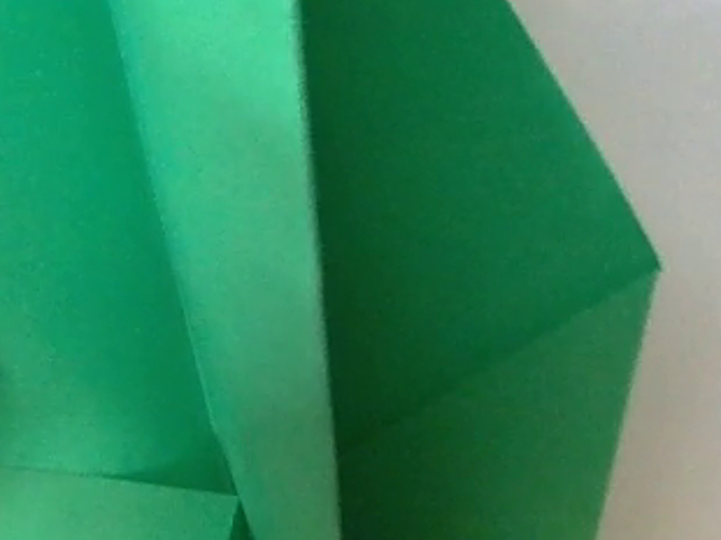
Point [350, 422] is at a depth of 0.101 m.
Seen from the camera, point [512, 536] lies at a depth of 0.101 m.
The image puts point [529, 33] at a depth of 0.101 m.
The distance from the camera to point [619, 145] is 0.099 m.
Measured from the camera, point [43, 420] is 0.100 m away.
Point [577, 424] has a depth from the camera of 0.100 m.
